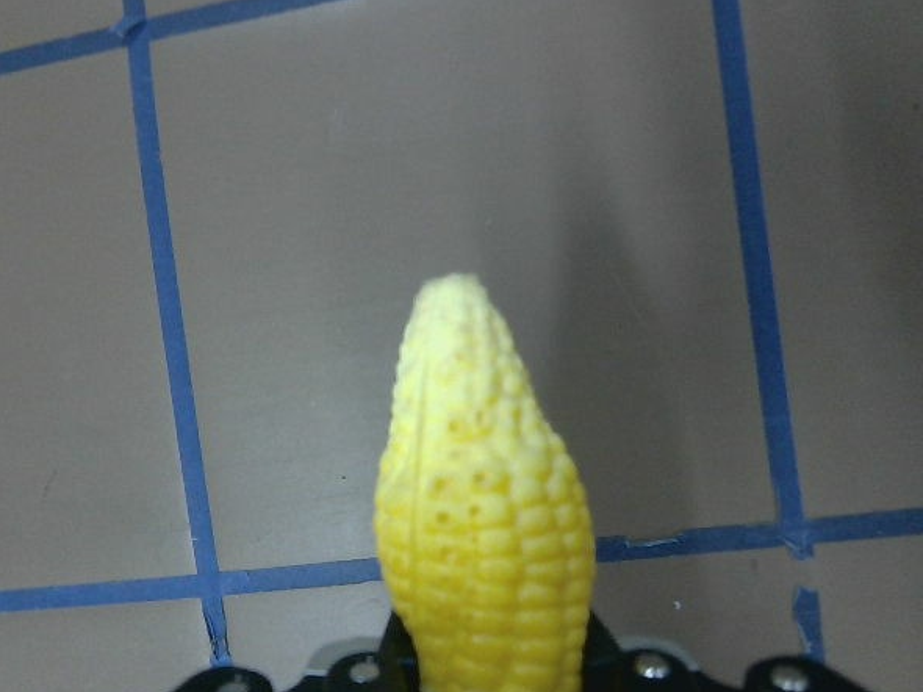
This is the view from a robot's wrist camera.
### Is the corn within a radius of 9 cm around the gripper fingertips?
Yes.

